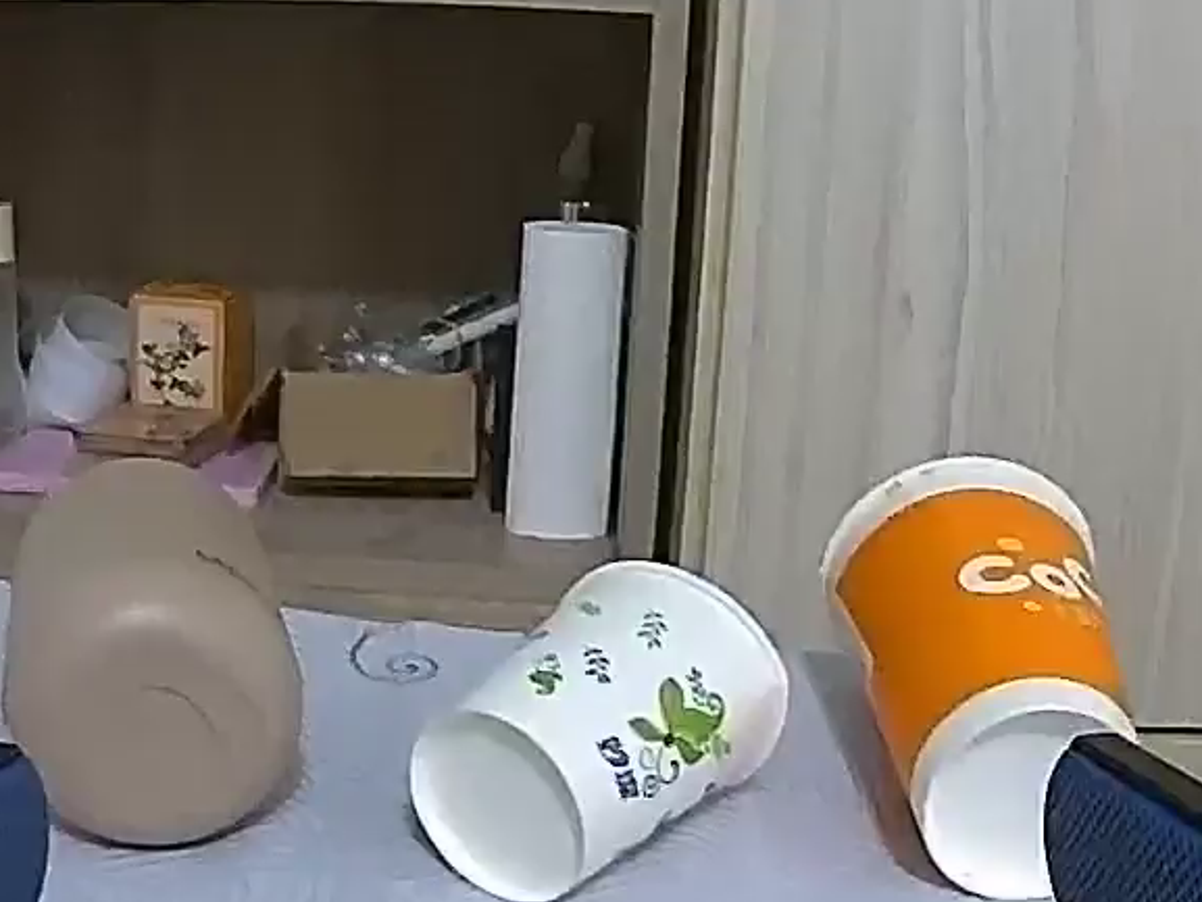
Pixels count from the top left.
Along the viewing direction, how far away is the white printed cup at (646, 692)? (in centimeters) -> about 36.7 centimeters
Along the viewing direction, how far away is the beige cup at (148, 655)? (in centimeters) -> about 35.4 centimeters
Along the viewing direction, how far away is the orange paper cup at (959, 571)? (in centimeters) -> about 42.1 centimeters
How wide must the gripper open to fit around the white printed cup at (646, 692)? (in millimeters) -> about 56 millimeters
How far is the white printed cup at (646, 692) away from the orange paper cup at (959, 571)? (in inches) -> about 4.3 inches
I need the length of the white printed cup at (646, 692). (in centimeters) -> about 9.8 centimeters
